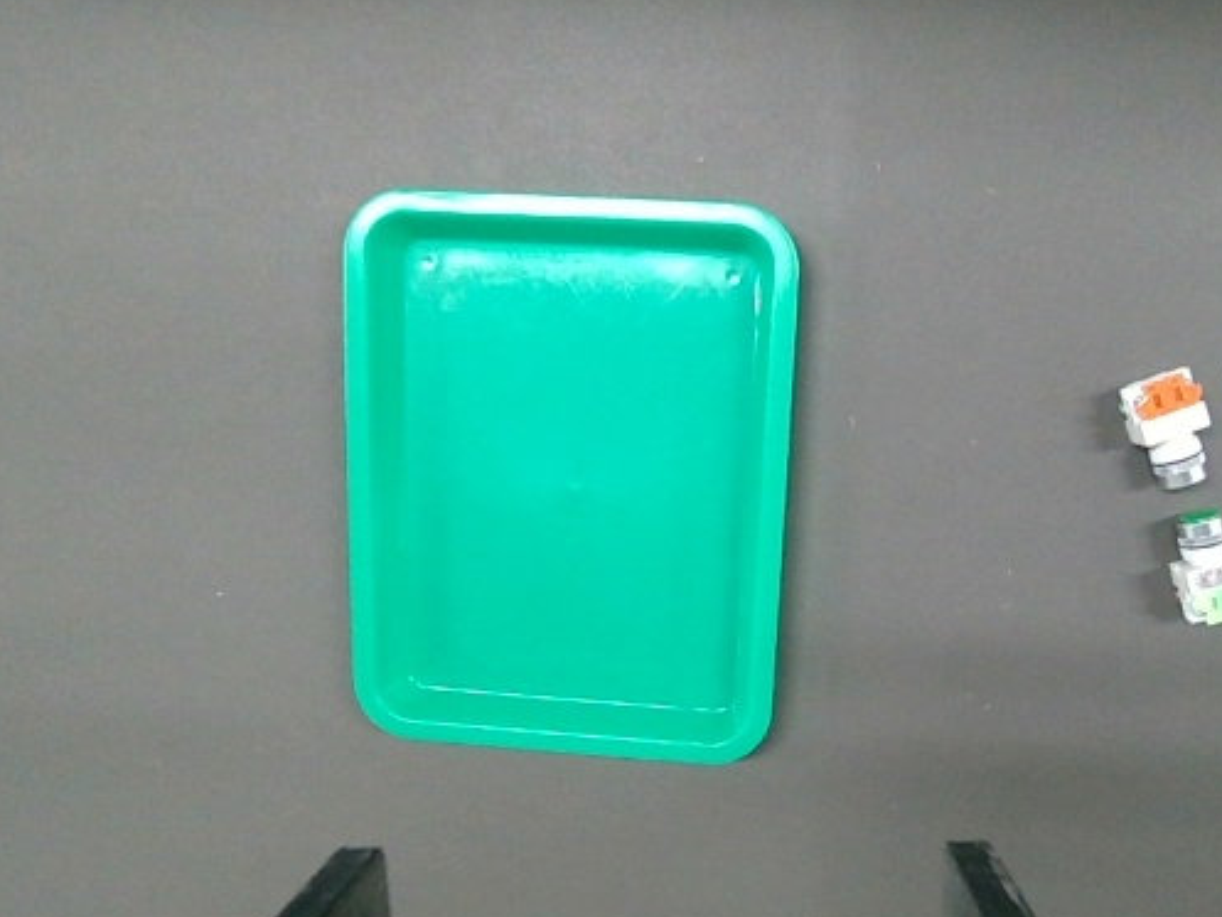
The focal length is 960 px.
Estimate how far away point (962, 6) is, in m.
0.524
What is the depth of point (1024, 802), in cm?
61.1
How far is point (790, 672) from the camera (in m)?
0.607
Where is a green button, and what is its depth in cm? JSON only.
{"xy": [1213, 578], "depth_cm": 54.9}
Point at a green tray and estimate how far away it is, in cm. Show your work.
Pixel: (571, 475)
Edge pixels: (548, 751), (575, 199)
Size in the image = √((575 − 548)² + (751 − 199)²) = 553 px
Real size ≈ 33.4 cm
Depth = focal length × real size ÷ size in the image = 960 × 33.4 ÷ 553 = 58.0 cm
